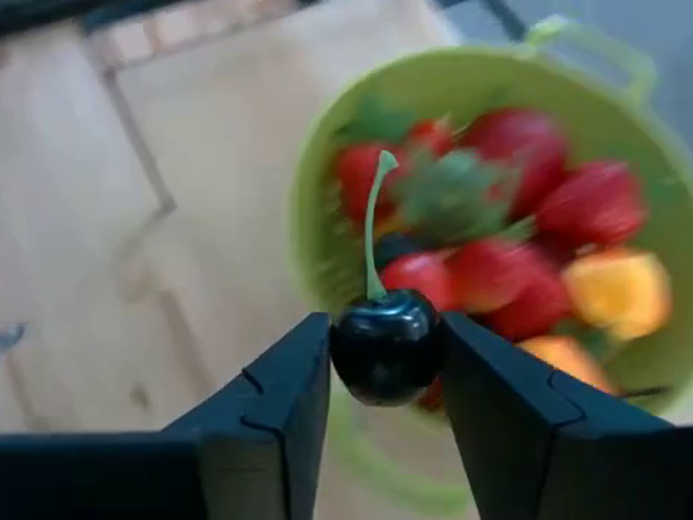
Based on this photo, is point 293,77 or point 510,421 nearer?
point 510,421

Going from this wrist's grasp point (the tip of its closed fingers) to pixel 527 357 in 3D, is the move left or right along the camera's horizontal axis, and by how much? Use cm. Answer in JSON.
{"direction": "right", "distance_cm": 2.1}

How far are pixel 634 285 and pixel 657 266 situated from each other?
0.099 ft

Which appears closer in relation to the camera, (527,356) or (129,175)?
(527,356)

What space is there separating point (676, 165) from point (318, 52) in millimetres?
189

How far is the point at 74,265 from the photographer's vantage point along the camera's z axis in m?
0.359

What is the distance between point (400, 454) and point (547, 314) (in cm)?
13.2

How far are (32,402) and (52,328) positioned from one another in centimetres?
5.1

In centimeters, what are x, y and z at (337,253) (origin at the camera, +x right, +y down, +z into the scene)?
(-0.4, -0.3, 18.8)

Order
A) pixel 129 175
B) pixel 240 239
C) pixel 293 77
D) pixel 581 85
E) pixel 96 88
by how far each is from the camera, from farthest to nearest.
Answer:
1. pixel 96 88
2. pixel 129 175
3. pixel 293 77
4. pixel 240 239
5. pixel 581 85

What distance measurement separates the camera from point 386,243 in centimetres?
15.9

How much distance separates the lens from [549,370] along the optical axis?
77 mm

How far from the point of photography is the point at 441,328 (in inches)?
4.07

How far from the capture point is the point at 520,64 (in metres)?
0.189

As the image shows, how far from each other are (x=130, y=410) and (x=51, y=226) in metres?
0.161

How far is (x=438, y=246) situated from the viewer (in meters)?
0.155

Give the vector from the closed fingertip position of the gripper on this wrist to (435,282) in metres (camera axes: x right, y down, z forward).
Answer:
(0.016, -0.011, 0.035)

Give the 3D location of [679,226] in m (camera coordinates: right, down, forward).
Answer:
(0.122, -0.012, 0.171)

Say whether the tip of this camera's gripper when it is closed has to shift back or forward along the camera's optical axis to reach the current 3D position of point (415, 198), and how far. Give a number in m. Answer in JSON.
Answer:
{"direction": "forward", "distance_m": 0.043}

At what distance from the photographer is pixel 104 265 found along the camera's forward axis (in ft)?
1.185

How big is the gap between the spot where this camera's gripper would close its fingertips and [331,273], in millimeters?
77

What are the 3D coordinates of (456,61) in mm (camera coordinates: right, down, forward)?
(44, -80, 189)

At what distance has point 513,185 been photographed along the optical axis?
0.162m

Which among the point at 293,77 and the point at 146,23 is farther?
the point at 146,23

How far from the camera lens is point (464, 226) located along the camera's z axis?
151 mm

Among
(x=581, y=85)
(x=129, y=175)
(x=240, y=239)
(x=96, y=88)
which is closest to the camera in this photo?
(x=581, y=85)

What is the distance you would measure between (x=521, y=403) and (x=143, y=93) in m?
0.248
